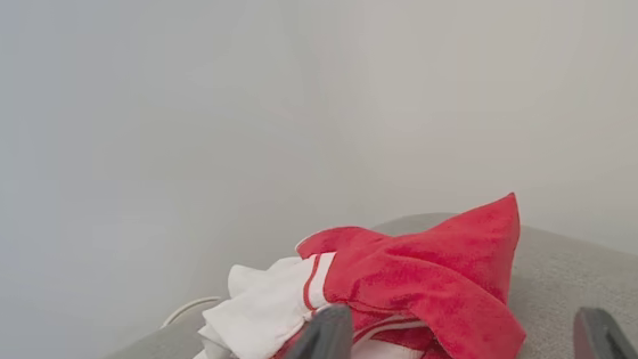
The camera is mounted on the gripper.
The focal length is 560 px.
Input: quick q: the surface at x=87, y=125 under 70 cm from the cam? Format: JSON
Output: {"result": false}
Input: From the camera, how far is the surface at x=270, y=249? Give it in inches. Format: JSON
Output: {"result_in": 43.3}
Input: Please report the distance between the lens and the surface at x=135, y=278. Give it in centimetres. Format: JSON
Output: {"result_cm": 101.5}
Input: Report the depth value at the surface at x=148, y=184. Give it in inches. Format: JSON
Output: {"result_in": 39.7}
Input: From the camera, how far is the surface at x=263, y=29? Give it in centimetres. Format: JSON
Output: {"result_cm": 105.8}
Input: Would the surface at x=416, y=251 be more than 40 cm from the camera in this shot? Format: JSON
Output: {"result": false}
